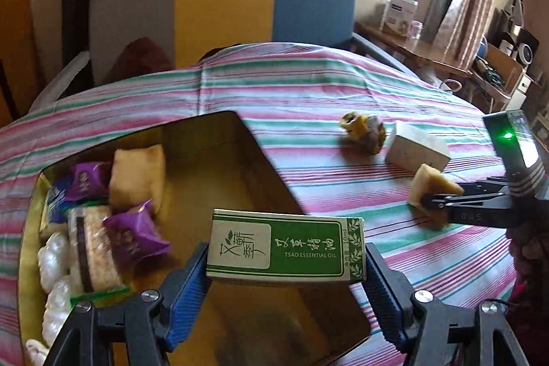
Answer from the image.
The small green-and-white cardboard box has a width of 3 centimeters.
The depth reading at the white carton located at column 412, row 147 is 32 centimeters.
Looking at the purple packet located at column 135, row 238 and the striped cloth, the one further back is the striped cloth.
